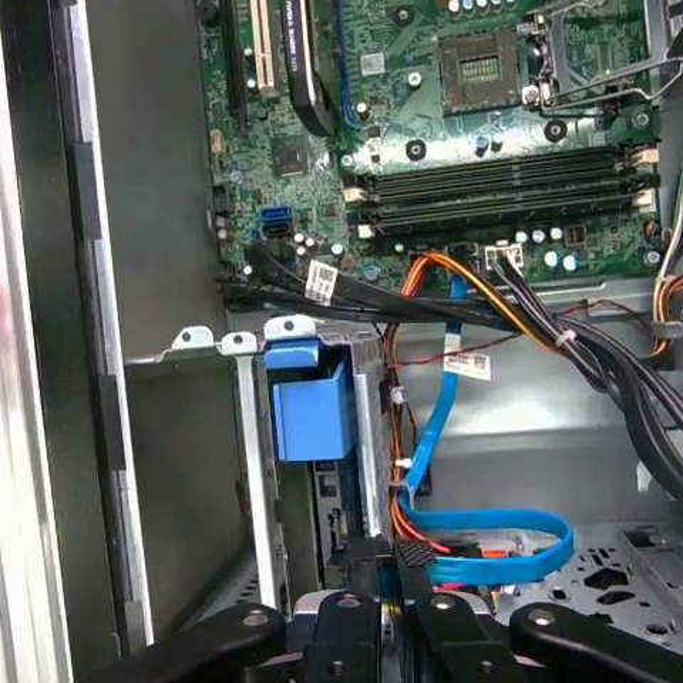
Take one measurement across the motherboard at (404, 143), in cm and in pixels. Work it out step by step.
True size ≈ 24.3 cm
Opposite edges: (209, 143), (655, 143)
Apparent size = 655 - 209 = 446 px
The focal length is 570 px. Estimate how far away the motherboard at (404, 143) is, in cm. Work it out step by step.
Depth = focal length × true size / apparent size = 570 × 24.3 / 446 = 31.1 cm
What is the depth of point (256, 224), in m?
0.331
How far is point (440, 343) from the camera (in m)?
0.329
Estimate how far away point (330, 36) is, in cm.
28.2
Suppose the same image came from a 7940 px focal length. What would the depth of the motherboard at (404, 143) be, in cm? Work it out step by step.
Depth = focal length × true size / apparent size = 7940 × 24.3 / 446 = 432.6 cm
